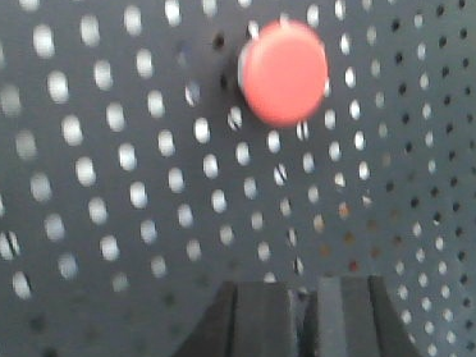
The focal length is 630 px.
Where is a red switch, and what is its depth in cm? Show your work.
Position in the image: (284, 67)
Edge pixels: (283, 21), (283, 126)
Size in the image = 126 − 21 = 105 px
Physical size ≈ 3.9 cm
Depth = focal length × physical size ÷ size in the image = 630 × 3.9 ÷ 105 = 23.4 cm
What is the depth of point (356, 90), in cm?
29.2
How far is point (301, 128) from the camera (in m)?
0.28
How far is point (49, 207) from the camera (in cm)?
22.0
